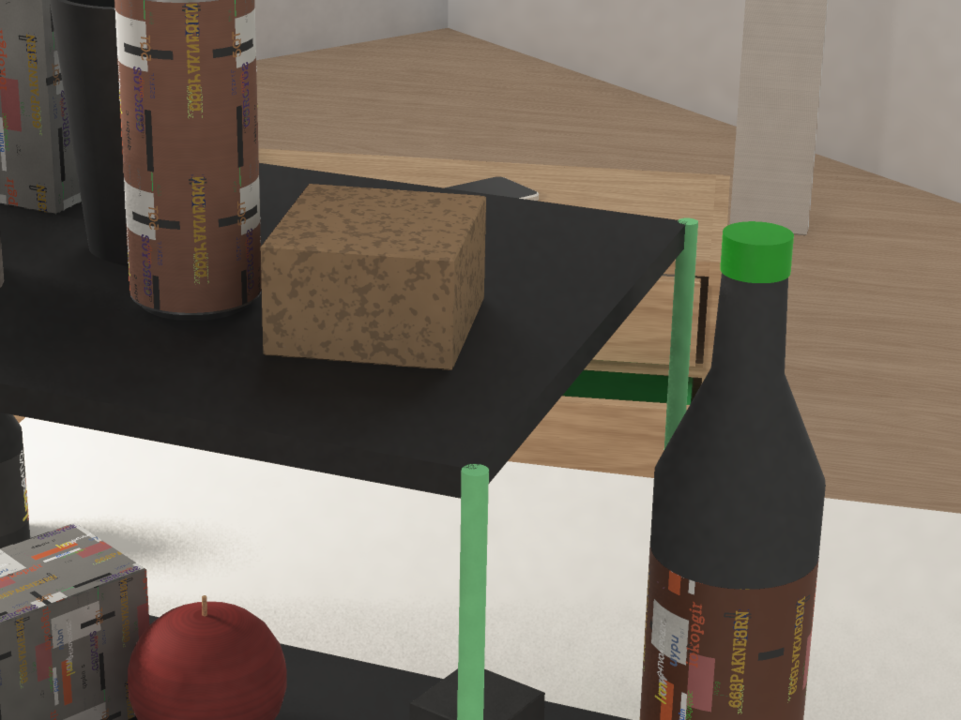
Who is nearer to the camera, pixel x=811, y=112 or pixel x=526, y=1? pixel x=811, y=112
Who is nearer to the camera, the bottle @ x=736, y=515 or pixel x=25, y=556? the bottle @ x=736, y=515
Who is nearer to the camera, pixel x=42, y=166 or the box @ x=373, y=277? the box @ x=373, y=277
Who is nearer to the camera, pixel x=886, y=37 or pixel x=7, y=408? pixel x=7, y=408
